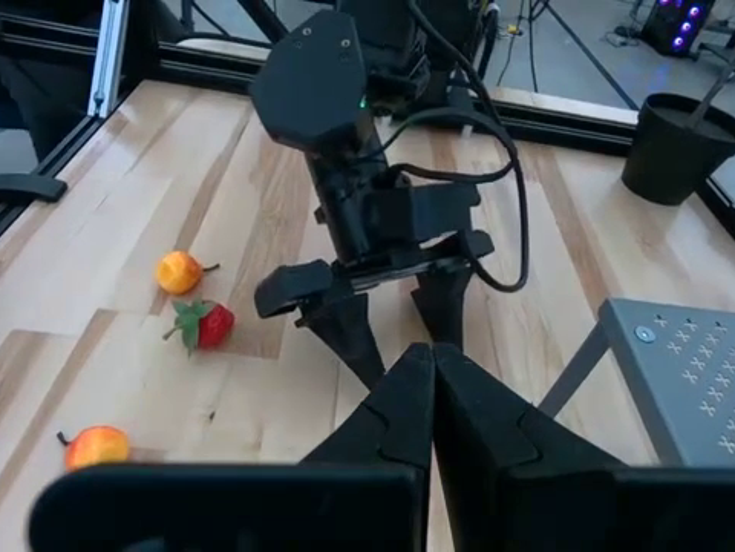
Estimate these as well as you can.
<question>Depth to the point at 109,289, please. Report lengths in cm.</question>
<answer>37.5 centimeters</answer>
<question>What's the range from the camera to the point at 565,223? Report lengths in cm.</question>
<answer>53.7 centimeters</answer>
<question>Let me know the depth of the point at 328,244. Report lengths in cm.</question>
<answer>45.0 centimeters</answer>
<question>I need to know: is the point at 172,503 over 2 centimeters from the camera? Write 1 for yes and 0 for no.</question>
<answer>1</answer>
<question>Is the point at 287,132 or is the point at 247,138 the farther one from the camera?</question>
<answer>the point at 247,138</answer>
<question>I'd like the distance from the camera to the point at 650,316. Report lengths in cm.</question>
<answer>23.5 centimeters</answer>
